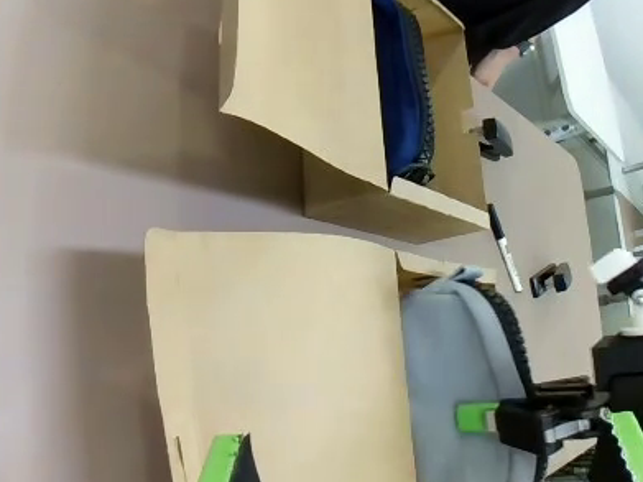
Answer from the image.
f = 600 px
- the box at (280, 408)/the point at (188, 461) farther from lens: The box at (280, 408).
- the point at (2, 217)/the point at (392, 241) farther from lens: The point at (392, 241).
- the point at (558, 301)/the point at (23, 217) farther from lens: The point at (558, 301).
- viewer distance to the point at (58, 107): 34.7 centimetres.
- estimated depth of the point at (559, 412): 37.1 centimetres.
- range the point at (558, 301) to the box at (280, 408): 73.2 centimetres.
